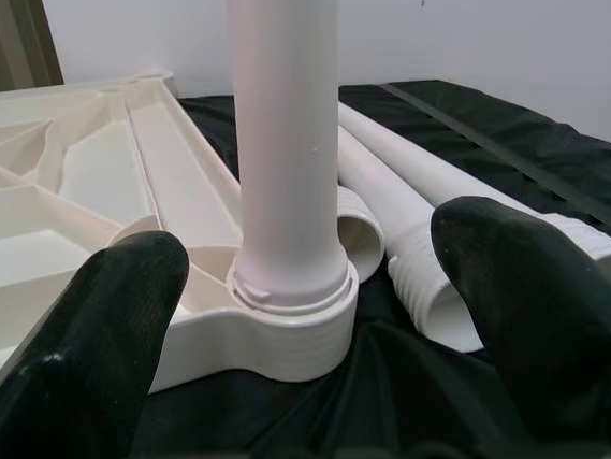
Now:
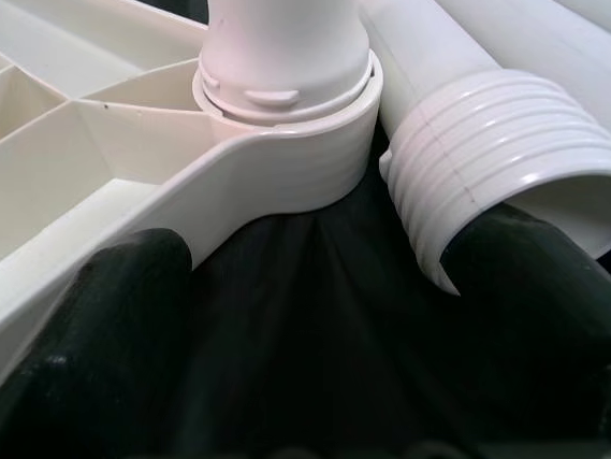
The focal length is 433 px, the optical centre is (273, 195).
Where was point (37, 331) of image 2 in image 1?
on the gripper
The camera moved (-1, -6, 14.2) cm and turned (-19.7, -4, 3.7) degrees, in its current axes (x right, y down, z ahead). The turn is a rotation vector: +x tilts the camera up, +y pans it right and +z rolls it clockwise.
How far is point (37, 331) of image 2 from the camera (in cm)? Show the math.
Same point in image 1: it moves with the camera, so can't triangulate
Depth by eye: about 6.2 cm
